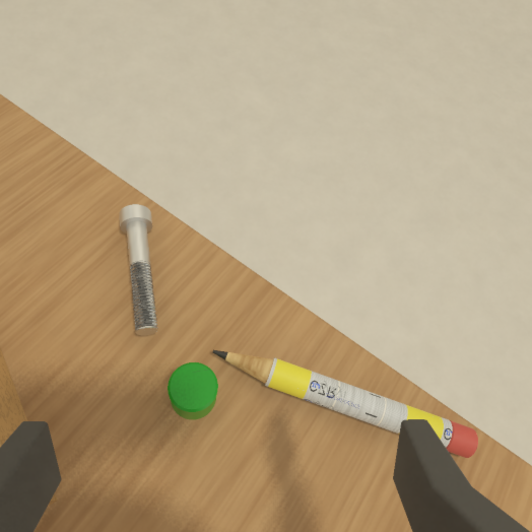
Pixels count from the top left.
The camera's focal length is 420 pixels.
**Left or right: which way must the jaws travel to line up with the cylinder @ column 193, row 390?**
The answer is left.

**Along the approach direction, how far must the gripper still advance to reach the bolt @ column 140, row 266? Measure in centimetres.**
Around 12.8 cm forward.

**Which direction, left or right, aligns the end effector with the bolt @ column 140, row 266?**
Left!

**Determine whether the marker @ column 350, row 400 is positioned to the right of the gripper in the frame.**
Yes.

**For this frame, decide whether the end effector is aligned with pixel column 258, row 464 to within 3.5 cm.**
No.

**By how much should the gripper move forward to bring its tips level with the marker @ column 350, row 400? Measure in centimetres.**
Something like 8.4 cm.

